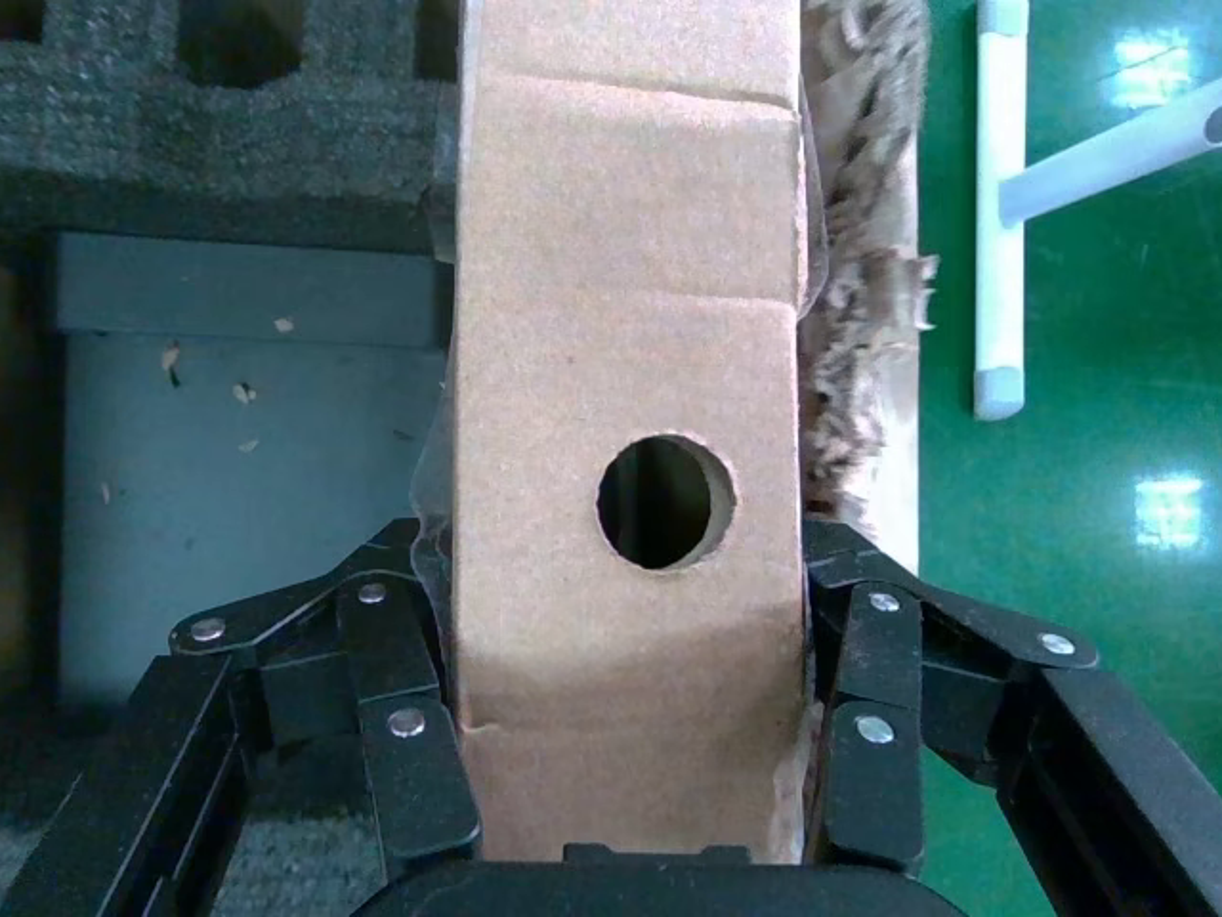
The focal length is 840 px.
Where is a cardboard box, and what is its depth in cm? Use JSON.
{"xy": [631, 132], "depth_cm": 12.2}
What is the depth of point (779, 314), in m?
0.12
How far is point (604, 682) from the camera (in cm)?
12.1
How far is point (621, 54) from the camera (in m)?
0.12
